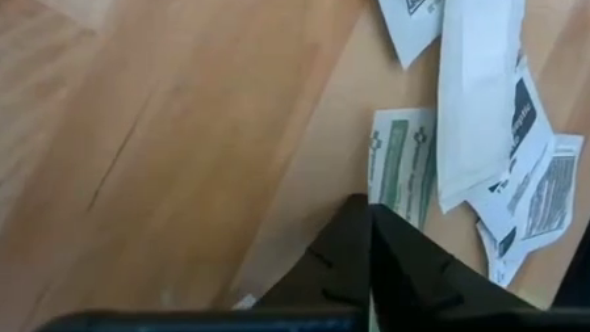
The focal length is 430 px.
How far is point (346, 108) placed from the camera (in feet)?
0.31

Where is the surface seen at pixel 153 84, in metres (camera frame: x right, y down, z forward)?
(-0.022, -0.013, 0.068)

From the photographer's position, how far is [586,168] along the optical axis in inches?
8.15

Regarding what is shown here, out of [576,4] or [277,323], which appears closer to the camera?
[277,323]

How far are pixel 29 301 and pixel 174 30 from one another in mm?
47

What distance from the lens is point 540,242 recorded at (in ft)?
0.61

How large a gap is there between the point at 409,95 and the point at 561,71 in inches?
3.57

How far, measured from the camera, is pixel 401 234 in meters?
0.09

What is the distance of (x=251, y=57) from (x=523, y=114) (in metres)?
0.11

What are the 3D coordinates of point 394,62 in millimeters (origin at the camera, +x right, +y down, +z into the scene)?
(24, -24, 98)

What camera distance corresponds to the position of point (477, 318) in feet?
0.15

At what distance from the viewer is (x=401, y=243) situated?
8.1cm

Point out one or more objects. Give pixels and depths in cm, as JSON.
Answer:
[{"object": "long pale strip", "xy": [477, 64], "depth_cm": 11.3}, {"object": "green-printed packet", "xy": [405, 163], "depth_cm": 11.2}]

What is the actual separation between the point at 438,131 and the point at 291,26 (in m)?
0.05

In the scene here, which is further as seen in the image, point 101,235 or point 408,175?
point 408,175

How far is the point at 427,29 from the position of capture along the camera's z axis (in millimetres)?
99

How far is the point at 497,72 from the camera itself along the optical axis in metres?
0.12

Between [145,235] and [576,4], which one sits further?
[576,4]
